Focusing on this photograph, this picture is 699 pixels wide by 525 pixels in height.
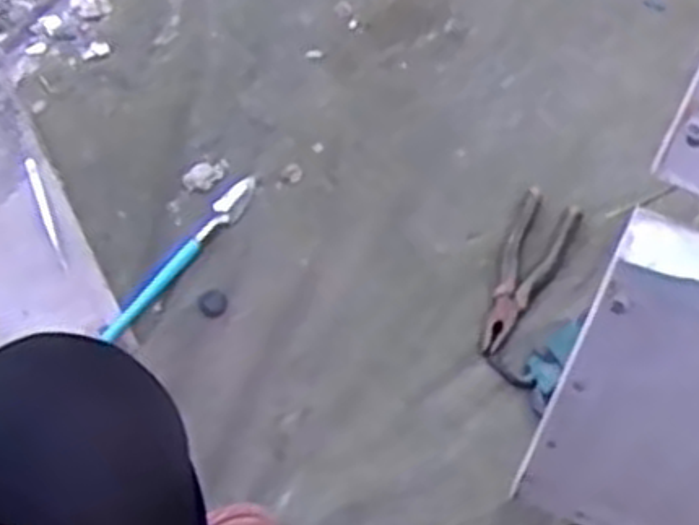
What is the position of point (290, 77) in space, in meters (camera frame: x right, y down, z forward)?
(-0.061, -0.190, 1.154)

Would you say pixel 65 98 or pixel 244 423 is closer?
pixel 244 423

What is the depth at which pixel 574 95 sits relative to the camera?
1.08 m

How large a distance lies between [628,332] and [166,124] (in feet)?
2.09

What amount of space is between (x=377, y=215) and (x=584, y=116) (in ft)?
0.72

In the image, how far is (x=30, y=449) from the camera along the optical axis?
1.556 ft

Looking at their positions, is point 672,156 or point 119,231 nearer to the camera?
point 672,156

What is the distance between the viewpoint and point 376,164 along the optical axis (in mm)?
1086

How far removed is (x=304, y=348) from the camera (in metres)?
1.00

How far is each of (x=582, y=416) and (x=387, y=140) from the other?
464 mm

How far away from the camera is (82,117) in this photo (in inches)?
44.30

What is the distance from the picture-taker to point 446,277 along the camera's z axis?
1.02 metres

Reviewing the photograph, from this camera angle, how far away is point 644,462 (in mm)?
738

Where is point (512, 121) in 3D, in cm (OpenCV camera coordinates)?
(15.9, -13.7, 108.8)

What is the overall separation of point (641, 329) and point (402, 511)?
0.41 meters

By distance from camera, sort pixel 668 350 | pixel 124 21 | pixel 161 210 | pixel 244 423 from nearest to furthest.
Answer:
pixel 668 350 < pixel 244 423 < pixel 161 210 < pixel 124 21

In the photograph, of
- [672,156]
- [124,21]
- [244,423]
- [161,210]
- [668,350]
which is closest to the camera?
[672,156]

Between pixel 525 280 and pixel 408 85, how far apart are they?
247 millimetres

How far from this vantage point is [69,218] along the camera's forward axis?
1049 millimetres

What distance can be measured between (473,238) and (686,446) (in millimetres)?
388

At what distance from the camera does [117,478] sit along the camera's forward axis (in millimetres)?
491

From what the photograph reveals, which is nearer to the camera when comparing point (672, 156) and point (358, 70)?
point (672, 156)

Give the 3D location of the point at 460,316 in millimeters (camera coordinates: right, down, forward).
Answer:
(100, 48, 1003)
